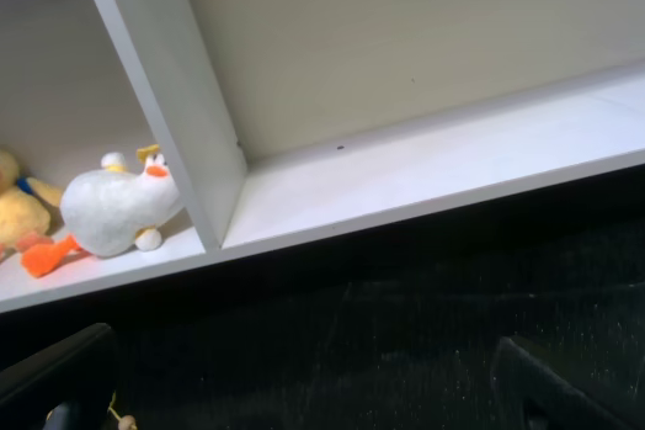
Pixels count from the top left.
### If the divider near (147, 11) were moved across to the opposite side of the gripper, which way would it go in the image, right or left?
right

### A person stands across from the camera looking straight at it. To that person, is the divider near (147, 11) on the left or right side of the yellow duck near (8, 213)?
left

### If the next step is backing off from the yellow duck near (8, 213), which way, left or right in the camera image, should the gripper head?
right

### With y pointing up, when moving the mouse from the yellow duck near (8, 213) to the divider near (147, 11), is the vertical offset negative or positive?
positive

